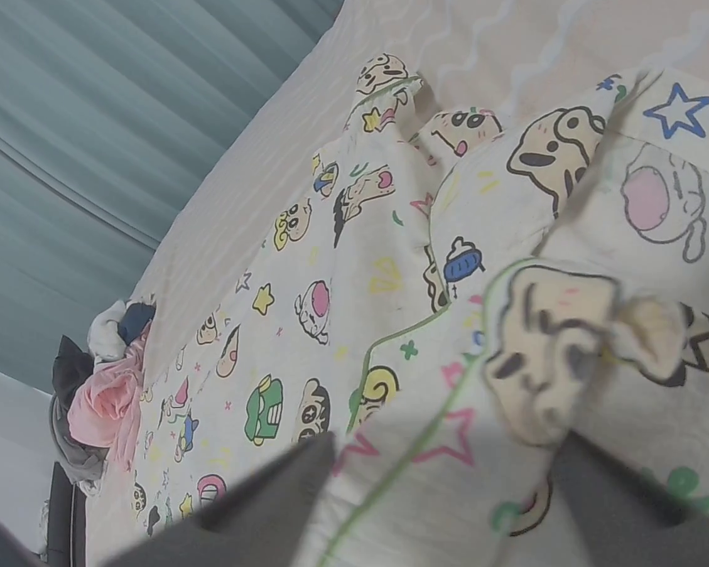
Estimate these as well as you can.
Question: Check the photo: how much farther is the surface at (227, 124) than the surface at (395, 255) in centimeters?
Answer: 119.3 cm

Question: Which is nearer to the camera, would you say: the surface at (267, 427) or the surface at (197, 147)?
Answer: The surface at (267, 427)

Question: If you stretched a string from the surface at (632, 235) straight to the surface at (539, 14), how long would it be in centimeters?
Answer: 17.9 cm

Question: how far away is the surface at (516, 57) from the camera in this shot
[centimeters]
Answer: 16.5 cm

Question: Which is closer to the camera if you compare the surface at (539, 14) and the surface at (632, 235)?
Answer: The surface at (632, 235)

